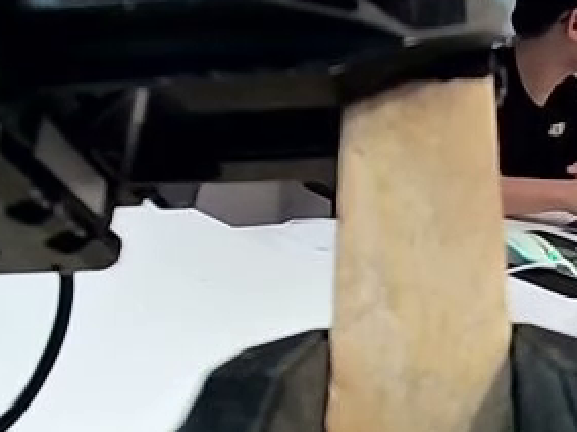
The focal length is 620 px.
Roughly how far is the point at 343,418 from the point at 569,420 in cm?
3.4

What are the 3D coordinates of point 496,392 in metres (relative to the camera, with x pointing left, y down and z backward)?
(-0.029, 0.025, -0.083)

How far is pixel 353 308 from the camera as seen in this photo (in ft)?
0.303

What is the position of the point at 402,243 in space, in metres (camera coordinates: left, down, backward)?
(-0.018, 0.004, -0.096)

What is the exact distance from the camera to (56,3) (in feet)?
0.364

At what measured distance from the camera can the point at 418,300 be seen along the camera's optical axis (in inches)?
3.59

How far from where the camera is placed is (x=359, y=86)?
0.108 metres

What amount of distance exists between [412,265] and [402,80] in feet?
0.109

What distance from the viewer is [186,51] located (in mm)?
107

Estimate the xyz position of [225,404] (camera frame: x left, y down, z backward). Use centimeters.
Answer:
(0.7, 2.2, -7.1)

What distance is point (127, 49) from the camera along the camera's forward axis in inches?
4.33

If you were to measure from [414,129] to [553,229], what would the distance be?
1005 mm

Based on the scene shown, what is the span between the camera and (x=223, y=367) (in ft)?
0.260

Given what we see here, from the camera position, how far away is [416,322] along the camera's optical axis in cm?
8.9

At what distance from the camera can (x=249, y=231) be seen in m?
0.826
